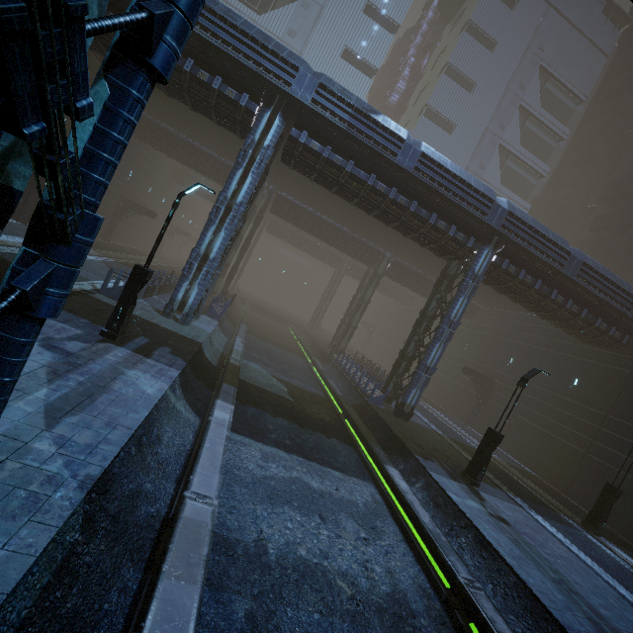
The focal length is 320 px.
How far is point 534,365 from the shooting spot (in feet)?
88.2

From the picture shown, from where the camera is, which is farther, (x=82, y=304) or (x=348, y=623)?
(x=82, y=304)

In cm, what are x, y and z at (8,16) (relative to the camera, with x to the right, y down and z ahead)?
(-179, -175, 184)

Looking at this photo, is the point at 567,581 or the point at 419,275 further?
the point at 419,275

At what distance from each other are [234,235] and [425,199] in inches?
421

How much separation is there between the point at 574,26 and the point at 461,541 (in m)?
66.3

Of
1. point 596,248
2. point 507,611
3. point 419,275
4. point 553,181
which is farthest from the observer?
point 553,181

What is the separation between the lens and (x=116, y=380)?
25.7 feet

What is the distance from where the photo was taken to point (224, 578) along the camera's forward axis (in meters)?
5.53

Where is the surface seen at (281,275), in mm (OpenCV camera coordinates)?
(-8279, -9678, 74625)

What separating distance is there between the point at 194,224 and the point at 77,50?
227 ft

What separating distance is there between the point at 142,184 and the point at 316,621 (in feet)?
136

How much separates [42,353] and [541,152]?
199 feet

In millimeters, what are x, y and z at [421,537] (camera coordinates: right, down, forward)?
(3058, 6417, 9188)

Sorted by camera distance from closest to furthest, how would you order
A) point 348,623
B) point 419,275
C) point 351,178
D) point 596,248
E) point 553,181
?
point 348,623, point 351,178, point 419,275, point 596,248, point 553,181

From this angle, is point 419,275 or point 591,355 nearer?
point 591,355

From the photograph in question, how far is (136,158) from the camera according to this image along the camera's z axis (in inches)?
1246

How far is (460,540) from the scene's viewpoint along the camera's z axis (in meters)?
9.60

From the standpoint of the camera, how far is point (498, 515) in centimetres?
1147

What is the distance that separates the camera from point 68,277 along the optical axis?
11.7ft

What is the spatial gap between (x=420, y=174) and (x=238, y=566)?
1732 centimetres

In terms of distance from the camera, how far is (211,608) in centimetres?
495

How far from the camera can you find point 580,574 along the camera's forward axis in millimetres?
9992
